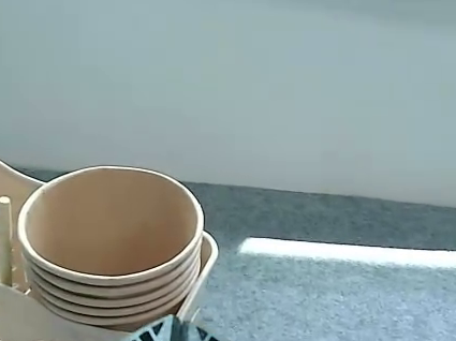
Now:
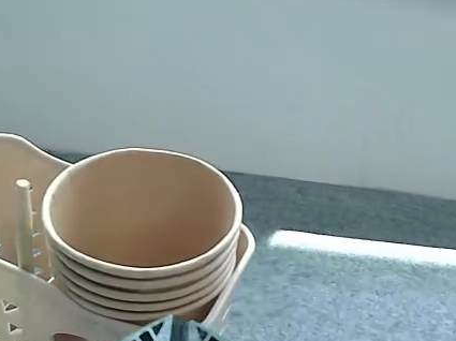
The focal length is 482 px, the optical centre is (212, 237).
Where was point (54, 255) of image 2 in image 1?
[29, 268]
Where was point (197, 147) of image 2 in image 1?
[167, 160]
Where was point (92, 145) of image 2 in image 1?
[60, 161]
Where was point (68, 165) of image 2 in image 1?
[41, 184]
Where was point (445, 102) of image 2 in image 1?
[398, 111]
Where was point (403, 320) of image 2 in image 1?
[366, 317]
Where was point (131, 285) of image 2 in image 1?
[101, 293]
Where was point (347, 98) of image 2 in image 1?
[306, 110]
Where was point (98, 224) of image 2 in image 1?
[70, 238]
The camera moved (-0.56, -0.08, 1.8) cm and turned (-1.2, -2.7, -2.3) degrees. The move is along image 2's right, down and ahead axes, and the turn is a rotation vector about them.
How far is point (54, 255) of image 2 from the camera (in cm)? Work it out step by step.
Same point in image 1: (29, 268)
Lens distortion: small
Without the rotation = (29, 268) rotated by (1.2, 2.7, 2.3) degrees = (54, 251)
Shift in y = 251 - 255 = -4 px, too small to triangulate
Depth ≈ 17.1 cm
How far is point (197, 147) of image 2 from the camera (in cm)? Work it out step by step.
Same point in image 1: (167, 160)
Lens distortion: small
Without the rotation = (167, 160) rotated by (1.2, 2.7, 2.3) degrees = (193, 149)
Shift in x = 193 - 197 = -4 px, too small to triangulate
Depth ≈ 52.6 cm
